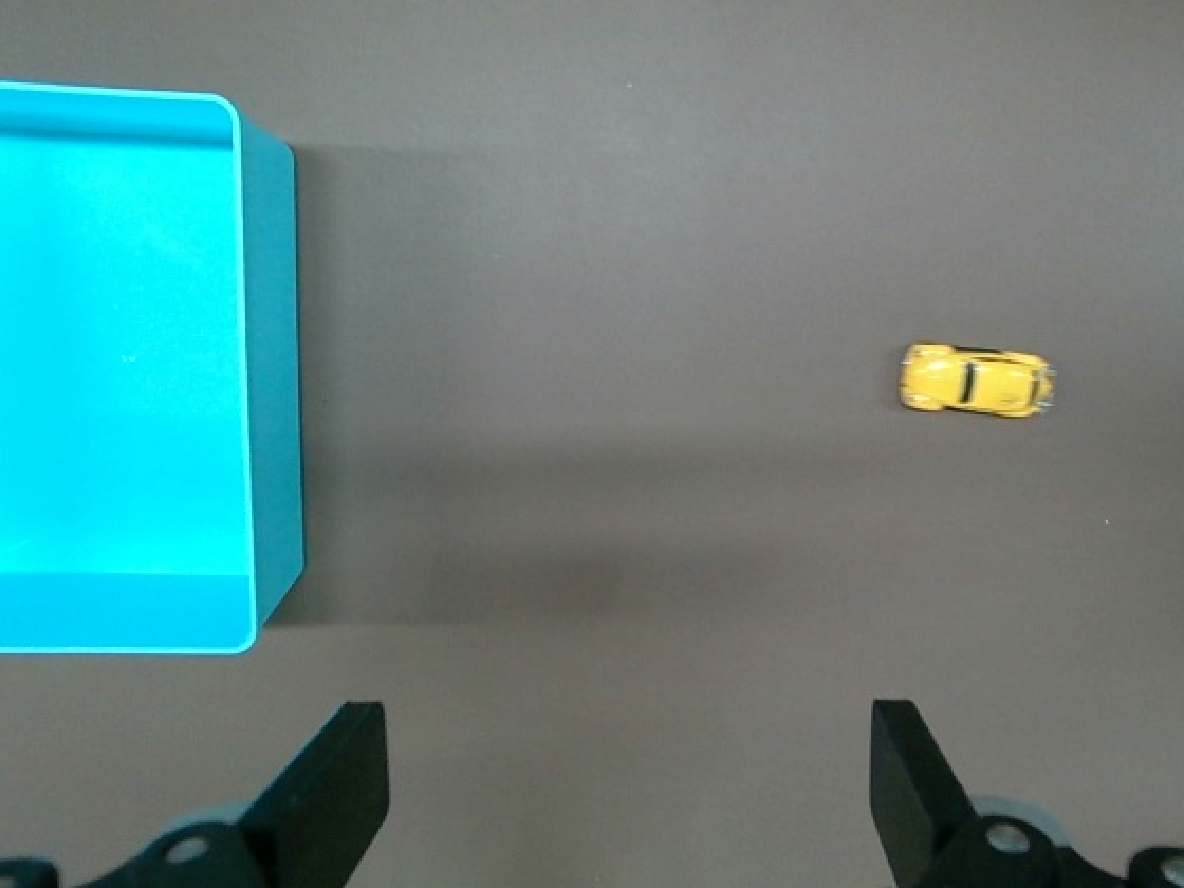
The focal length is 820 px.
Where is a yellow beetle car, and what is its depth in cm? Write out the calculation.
Position in the image: (975, 379)
Endpoints: (901, 374), (1051, 387)
Apparent size = sqrt((1051 - 901)**2 + (387 - 374)**2) = 151 px
Physical size ~ 10.4 cm
Depth = focal length * physical size / apparent size = 820 * 10.4 / 151 = 56.5 cm
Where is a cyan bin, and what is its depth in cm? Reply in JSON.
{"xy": [153, 533], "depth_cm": 56.2}
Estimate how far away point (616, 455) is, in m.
0.582
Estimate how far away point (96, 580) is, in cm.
55.2
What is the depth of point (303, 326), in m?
0.549
